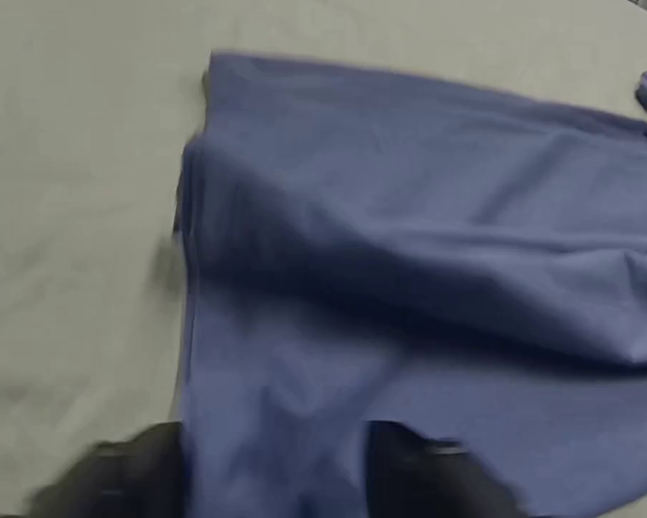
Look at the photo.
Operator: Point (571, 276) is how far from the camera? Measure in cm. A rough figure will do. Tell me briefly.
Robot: The camera sees point (571, 276) at a depth of 19 centimeters.
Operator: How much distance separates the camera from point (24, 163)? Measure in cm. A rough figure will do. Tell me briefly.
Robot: The distance from the camera to point (24, 163) is 17 centimeters.
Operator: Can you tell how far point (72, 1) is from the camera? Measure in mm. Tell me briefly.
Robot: In this image, the depth of point (72, 1) is roughly 307 millimeters.
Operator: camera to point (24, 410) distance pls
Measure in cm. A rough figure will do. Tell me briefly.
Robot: Looking through the camera, point (24, 410) is about 12 centimeters away.
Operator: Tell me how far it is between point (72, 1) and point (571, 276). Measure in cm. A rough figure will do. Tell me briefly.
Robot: The vector from point (72, 1) to point (571, 276) has a length of 48 centimeters.
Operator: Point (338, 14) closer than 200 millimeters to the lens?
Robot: Nope.
